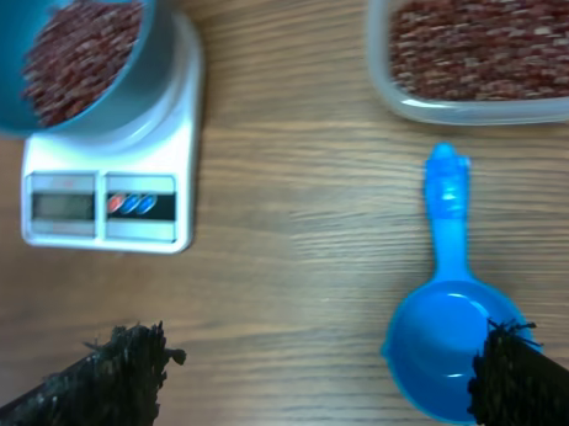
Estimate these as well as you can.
the small blue scoop offset from the jaw tips along pointing direction: 14.6 centimetres
the small blue scoop sideways distance from gripper: 8.0 centimetres to the right
lateral gap from the fingertips to the scale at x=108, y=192: 18.2 centimetres to the left
end effector to the scale axial: 23.1 centimetres
